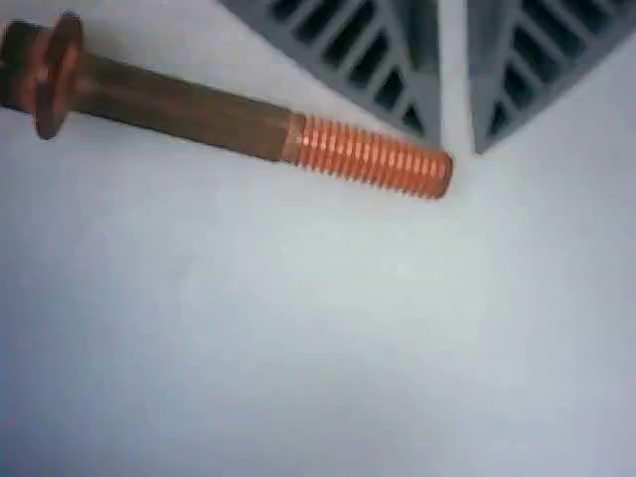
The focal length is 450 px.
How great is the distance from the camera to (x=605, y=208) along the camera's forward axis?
0.187 metres

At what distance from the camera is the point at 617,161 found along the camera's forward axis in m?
0.187

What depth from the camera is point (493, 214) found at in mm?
190

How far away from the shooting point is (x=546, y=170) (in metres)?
0.189

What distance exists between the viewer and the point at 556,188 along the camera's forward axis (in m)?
0.189

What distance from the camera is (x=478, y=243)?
7.43 inches

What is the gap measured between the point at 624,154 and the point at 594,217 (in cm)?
2.9

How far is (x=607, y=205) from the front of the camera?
18.7 cm

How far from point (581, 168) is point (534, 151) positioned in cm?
2.1

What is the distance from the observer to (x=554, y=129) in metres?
0.188

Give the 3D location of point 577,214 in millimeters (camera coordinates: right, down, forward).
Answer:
(108, -10, 188)

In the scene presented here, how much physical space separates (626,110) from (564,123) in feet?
0.089

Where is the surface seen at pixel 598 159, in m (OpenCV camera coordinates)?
(0.117, -0.033, 0.188)

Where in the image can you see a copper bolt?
(230, 118)
